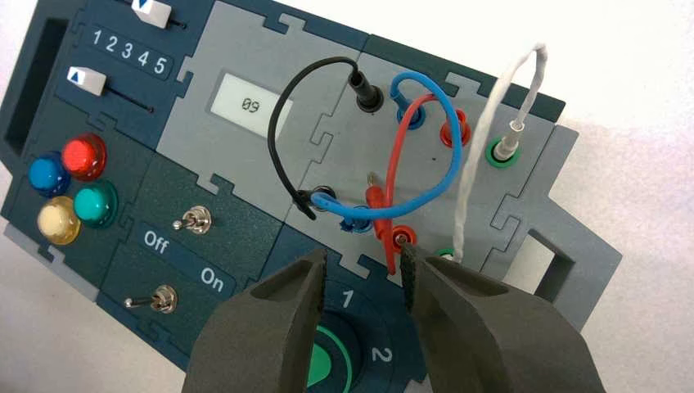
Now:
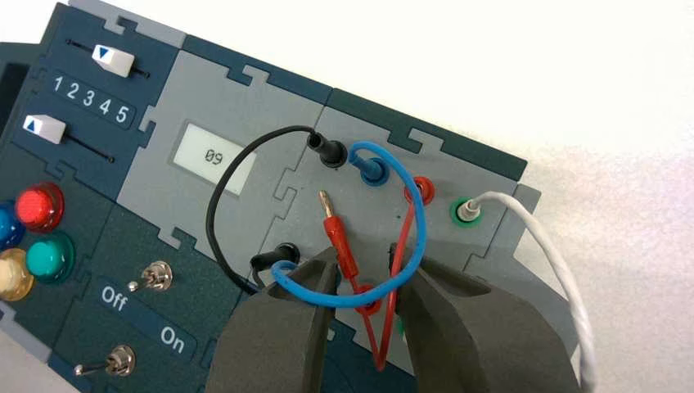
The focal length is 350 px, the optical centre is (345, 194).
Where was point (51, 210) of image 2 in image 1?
[94, 160]
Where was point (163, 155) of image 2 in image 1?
[201, 105]
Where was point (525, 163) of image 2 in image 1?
[562, 104]
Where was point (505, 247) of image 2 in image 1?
[540, 187]
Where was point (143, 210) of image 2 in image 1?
[182, 158]
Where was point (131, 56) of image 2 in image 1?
[168, 7]
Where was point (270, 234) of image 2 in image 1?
[307, 176]
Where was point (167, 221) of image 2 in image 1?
[205, 168]
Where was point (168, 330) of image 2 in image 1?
[208, 271]
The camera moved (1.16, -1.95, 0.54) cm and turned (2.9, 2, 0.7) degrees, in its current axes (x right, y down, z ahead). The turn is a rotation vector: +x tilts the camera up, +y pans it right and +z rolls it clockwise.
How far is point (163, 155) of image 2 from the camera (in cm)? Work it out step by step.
Same point in image 1: (201, 105)
Lens distortion: small
With the camera's turn undone = (201, 105) rotated by (-2.9, -2, -0.7) degrees = (187, 124)
Shift in y = 124 - 155 = -31 px
Pixels from centre = 124 - 194 = -70 px
Depth = (focal length * move down - pixels from centre * move ahead) / shift = (350 * (-1.95) - (-70) * 0.54) / (-31) = (-682.5 - (-37.8)) / (-31) = -644.7 / (-31) = 20.8 cm
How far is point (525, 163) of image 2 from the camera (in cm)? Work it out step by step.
Same point in image 1: (562, 104)
Lens distortion: small
With the camera's turn undone = (562, 104) rotated by (-2.9, -2, -0.7) degrees = (542, 122)
Shift in y = 122 - 163 = -41 px
Pixels from centre = 122 - 194 = -72 px
Depth = (focal length * move down - pixels from centre * move ahead) / shift = (350 * (-1.95) - (-72) * 0.54) / (-41) = (-682.5 - (-38.88)) / (-41) = -643.62 / (-41) = 15.7 cm
